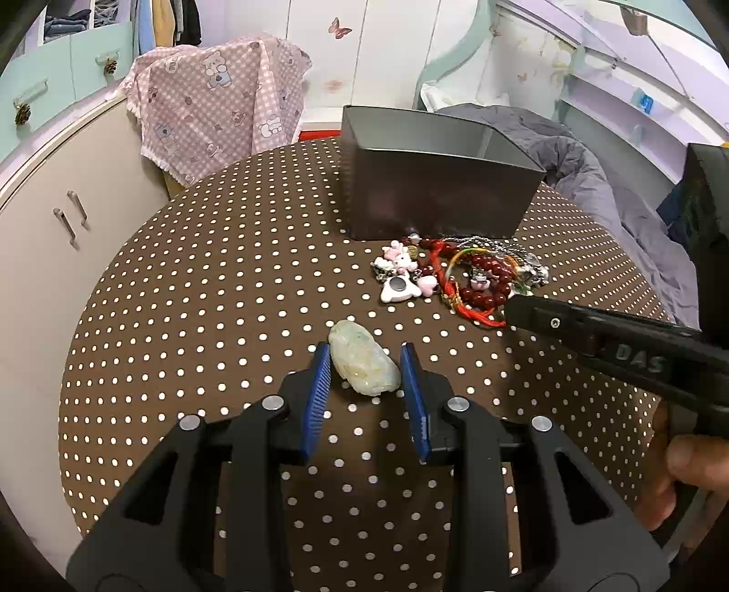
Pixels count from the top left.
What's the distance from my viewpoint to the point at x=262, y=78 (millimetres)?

It's about 623 mm away.

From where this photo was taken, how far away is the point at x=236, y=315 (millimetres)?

It's about 141 mm away.

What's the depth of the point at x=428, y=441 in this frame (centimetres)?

Around 6.4 cm.

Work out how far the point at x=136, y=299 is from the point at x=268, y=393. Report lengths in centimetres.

Approximately 11.0 cm.

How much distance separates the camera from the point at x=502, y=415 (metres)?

Close to 0.120 m.

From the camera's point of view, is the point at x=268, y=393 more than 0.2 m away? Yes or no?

no

